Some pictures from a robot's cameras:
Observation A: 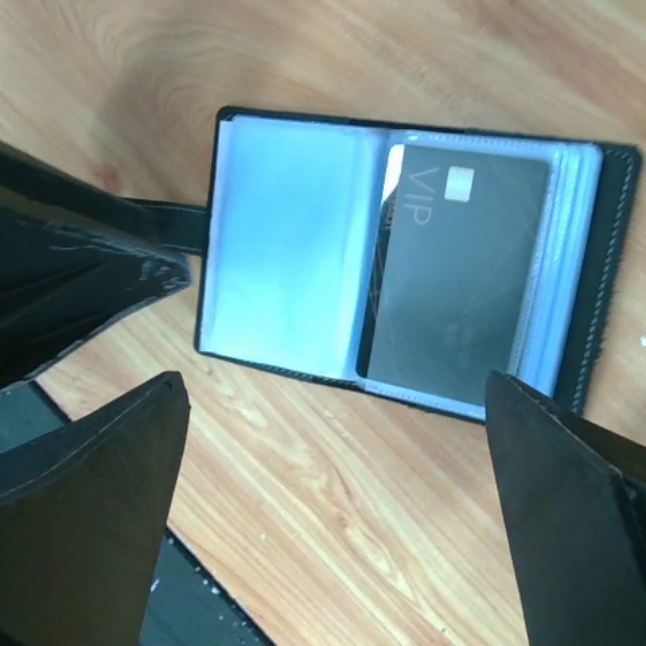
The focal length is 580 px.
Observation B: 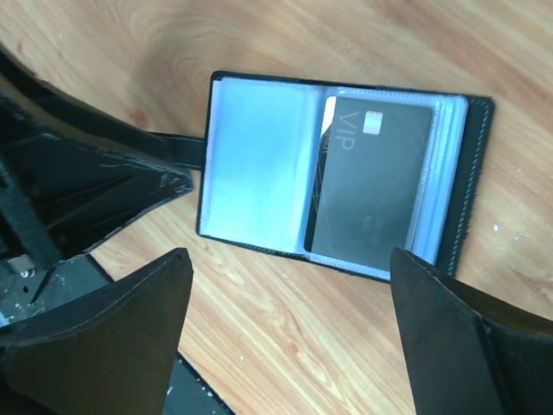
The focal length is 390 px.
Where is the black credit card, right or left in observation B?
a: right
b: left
a
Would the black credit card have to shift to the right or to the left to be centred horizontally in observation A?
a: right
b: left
b
